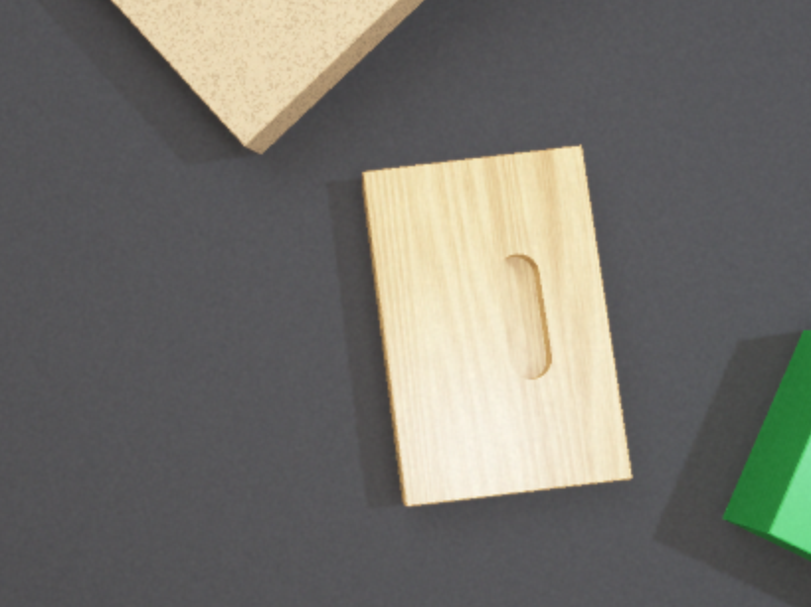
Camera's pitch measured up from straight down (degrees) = 6°
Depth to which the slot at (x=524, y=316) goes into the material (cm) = 1.0 cm
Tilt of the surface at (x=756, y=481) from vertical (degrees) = 0°
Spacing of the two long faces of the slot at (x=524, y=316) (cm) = 1.5 cm
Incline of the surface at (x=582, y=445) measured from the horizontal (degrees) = 0°
